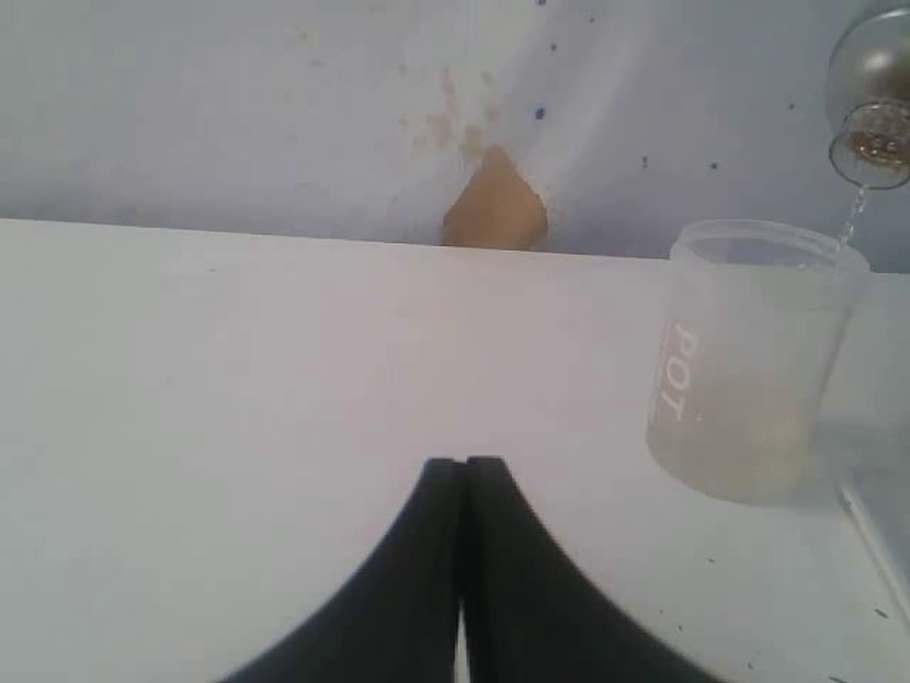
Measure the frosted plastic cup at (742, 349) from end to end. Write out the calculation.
Real size ≈ 15.2 cm
Endpoints: (699, 490), (781, 225)
Apparent size = √((781 - 699)² + (490 - 225)²) = 277 px
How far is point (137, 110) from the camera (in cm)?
64.1
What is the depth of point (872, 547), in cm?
36.6
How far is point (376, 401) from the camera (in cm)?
44.9
